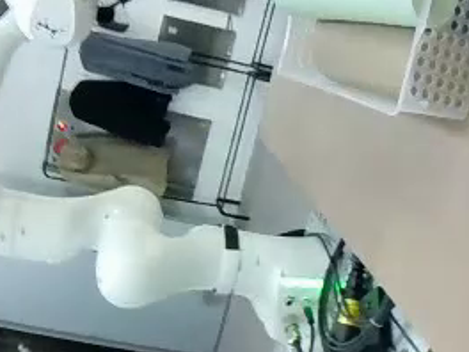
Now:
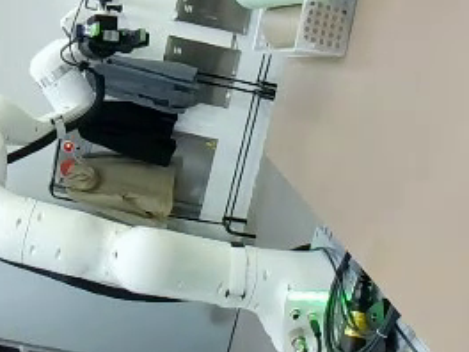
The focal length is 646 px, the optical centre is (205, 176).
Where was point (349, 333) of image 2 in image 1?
[342, 321]
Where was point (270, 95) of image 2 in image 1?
[265, 77]
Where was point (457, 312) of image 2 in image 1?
[457, 306]
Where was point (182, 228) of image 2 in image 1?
[174, 210]
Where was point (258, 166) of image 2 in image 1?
[252, 149]
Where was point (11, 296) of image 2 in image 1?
[3, 275]
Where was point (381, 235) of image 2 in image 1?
[379, 224]
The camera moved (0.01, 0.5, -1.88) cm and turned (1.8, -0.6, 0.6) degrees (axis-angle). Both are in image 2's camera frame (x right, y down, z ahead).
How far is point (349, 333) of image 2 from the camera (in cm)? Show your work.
Match in image 1: (342, 321)
Lens distortion: too large to triangulate
Depth ≈ 93.2 cm
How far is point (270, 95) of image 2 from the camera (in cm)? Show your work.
Match in image 1: (265, 77)
Lens distortion: small
Corrected for the turn = (265, 77) rotated by (-1.8, 0.6, -0.6) degrees = (271, 97)
Disparity in y = 97 − 95 = 2 px, too small to triangulate
Depth ≈ 412.8 cm
